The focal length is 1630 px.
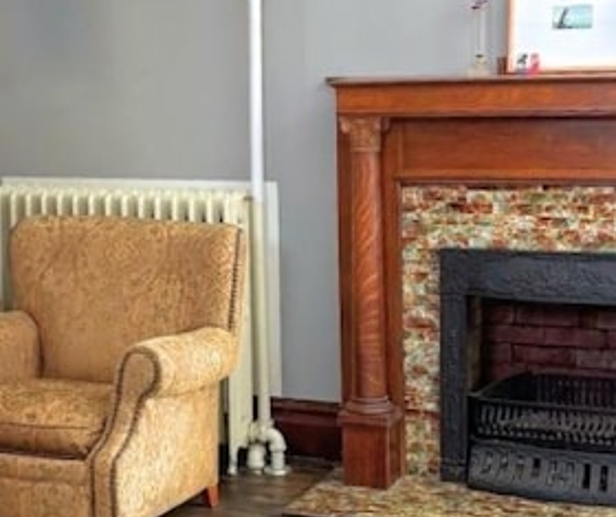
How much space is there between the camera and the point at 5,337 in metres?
4.82

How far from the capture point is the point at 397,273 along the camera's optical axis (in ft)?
17.0

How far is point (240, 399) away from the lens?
17.3 feet

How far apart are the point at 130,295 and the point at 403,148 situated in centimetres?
96

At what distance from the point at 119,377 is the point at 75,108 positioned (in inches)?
63.0

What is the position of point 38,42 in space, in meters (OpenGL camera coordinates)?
(-0.93, 0.75, -5.65)

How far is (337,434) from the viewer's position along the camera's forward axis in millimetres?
5393

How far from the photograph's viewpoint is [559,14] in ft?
16.2

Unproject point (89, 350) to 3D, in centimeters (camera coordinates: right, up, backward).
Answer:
(-66, -28, -491)

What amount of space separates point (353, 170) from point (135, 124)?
0.89 metres

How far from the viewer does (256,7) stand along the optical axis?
528 centimetres

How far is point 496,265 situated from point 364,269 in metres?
0.40

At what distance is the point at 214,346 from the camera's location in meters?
4.59

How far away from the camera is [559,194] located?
16.3 feet

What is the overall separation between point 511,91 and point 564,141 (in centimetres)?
23

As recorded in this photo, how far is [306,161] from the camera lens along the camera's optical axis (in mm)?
5340

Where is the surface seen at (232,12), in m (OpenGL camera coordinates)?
(-0.25, 0.81, -5.38)

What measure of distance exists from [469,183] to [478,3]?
1.77 ft
